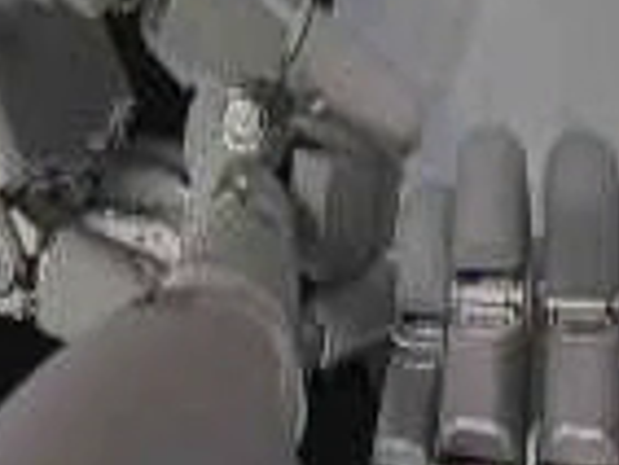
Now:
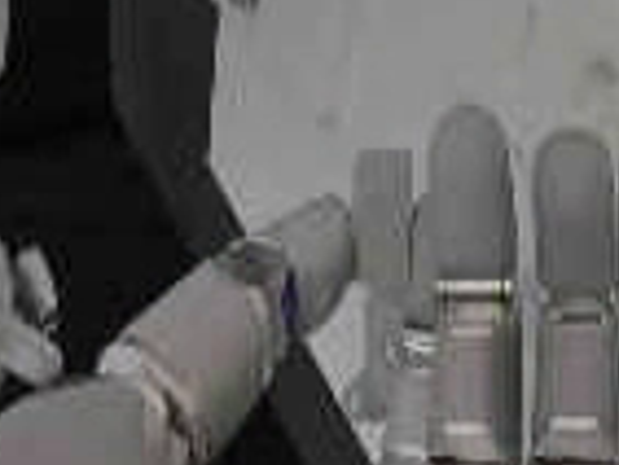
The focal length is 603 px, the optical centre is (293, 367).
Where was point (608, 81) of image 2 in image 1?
out of view
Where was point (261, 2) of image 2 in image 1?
out of view
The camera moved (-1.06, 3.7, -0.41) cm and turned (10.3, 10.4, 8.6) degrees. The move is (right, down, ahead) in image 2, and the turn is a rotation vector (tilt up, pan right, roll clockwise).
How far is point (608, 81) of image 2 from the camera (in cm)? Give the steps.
Match in image 1: out of view, so can't triangulate
Depth ≈ 14.6 cm
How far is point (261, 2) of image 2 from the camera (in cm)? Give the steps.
Match in image 1: out of view, so can't triangulate
Depth ≈ 29.0 cm
